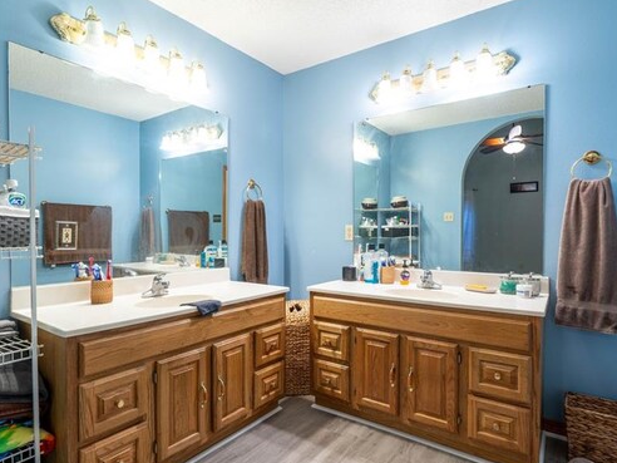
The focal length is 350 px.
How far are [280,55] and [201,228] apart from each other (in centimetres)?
153

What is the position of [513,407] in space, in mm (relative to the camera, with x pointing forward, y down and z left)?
(1649, 849, -993)

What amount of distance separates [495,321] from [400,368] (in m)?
0.60

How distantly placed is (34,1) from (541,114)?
8.99 feet

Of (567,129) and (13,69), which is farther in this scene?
(567,129)

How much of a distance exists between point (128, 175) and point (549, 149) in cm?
250

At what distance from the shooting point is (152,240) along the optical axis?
2186 millimetres

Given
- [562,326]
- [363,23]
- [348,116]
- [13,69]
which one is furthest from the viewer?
[348,116]

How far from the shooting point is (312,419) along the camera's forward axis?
2235 millimetres

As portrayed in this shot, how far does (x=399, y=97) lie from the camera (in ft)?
8.36

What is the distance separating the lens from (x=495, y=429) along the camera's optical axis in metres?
1.69

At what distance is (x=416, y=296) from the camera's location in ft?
6.75

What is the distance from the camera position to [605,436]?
166 cm

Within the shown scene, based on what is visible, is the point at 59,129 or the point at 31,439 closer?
the point at 31,439

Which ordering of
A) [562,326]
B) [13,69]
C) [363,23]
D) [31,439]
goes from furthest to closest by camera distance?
1. [363,23]
2. [562,326]
3. [13,69]
4. [31,439]

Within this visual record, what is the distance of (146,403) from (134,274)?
799 millimetres

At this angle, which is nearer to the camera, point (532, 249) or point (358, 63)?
point (532, 249)

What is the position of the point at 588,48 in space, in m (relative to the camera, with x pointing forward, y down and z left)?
(1.92, -1.02, -1.56)

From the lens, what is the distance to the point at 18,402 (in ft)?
4.41

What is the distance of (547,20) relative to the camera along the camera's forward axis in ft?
6.71

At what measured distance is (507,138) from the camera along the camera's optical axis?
219cm

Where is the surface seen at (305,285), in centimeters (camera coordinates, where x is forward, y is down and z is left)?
(309, 48, 2)

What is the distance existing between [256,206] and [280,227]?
0.40m
